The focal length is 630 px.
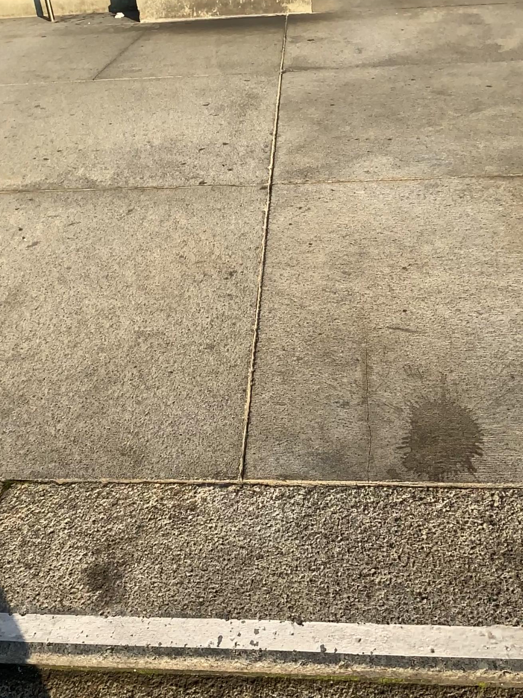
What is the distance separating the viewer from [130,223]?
2.14 metres

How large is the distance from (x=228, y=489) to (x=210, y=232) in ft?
3.45

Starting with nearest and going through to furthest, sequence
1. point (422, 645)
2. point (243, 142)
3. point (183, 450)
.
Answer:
point (422, 645) < point (183, 450) < point (243, 142)

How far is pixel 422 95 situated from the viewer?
9.92 feet

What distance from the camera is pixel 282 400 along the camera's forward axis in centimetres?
142

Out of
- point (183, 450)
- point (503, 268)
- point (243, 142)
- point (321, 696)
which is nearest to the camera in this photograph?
point (321, 696)

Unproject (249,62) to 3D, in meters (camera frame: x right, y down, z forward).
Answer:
(-0.07, -1.68, 3.71)

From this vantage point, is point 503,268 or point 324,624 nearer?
point 324,624

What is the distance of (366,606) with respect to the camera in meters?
1.03

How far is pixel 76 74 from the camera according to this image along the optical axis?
12.3ft

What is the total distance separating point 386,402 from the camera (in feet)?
4.59

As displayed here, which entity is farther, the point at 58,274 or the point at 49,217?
the point at 49,217

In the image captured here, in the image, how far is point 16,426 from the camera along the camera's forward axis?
1403 mm

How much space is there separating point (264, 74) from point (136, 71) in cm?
79

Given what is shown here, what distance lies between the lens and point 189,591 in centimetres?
107

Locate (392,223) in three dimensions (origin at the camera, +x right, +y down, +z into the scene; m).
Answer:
(0.42, -0.40, 2.04)

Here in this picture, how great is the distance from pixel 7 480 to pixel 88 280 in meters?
0.76

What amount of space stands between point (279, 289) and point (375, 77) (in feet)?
6.69

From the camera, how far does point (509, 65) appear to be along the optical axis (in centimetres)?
332

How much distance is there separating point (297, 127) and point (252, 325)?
4.77 feet

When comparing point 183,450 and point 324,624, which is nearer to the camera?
point 324,624

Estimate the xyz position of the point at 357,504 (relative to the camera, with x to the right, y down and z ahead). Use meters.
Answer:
(0.18, 0.29, 1.19)

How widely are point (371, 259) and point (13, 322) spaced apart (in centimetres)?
104
